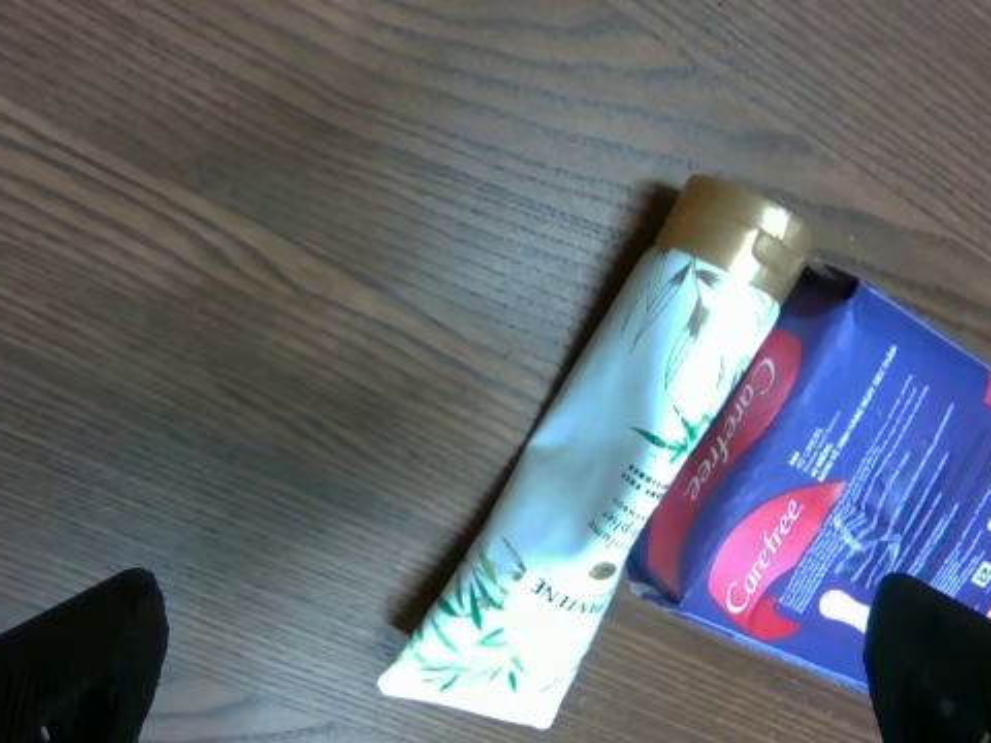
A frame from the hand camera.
If this photo were printed as a transparency, would the blue pack appear on the left or right when viewed face-down?
Left.
After a quarter turn to the right, which edge would the blue pack be closer to, the top or bottom?
Bottom.
